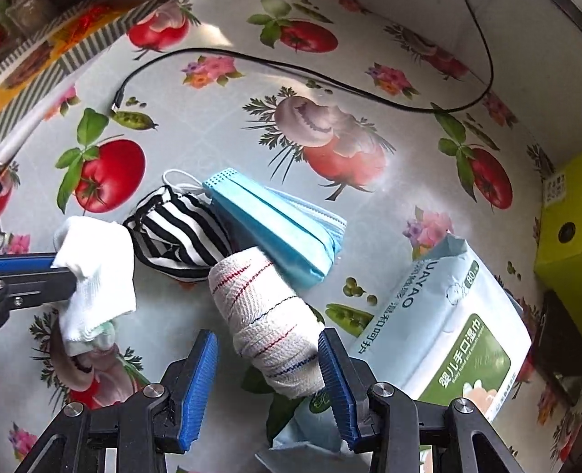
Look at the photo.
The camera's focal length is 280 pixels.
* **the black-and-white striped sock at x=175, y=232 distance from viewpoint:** 14.8 centimetres
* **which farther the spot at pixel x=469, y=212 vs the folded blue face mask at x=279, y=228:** the spot at pixel x=469, y=212
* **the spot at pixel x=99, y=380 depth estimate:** 13.8 centimetres
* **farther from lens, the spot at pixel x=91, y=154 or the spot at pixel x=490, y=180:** the spot at pixel x=490, y=180
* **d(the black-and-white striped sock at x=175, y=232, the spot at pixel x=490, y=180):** 28.6 centimetres
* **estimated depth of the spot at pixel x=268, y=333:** 12.2 centimetres
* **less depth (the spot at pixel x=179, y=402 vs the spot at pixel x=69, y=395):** the spot at pixel x=179, y=402
